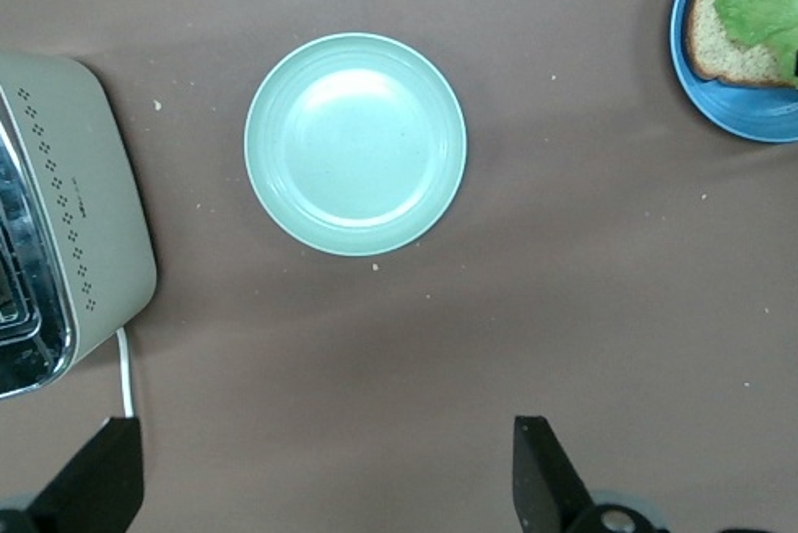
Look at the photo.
**Question:** A person stands in front of the camera, facing it. Which of their hands, right or left, is nearer to the toaster?
(A) left (B) right
**Answer:** (B) right

**Question:** To centre the toaster in the next shot, should the wrist yaw right or left?
(A) right (B) left
**Answer:** (B) left

